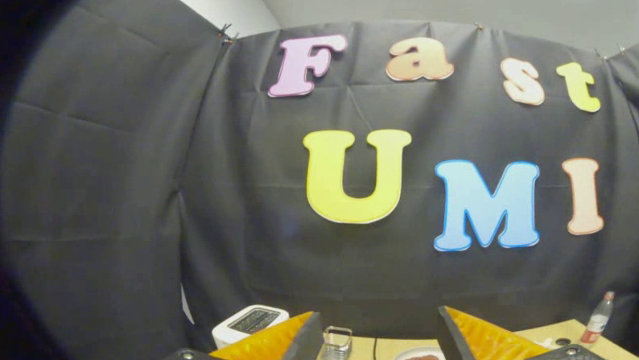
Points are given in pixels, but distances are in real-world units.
Q1. Please determine how far apart the spot at (412, 101) and the spot at (549, 121) are.
A1. 21.9 inches

Q2. Tell me the distance from the viewpoint to the spot at (549, 121).
A2. 26.0 inches

Q3. I want to know how far the spot at (256, 180) is from the spot at (448, 109).
A3. 29.7 inches

Q4. How far apart, point to point, are the spot at (463, 195) and the spot at (422, 348)?
A4. 22.6 inches

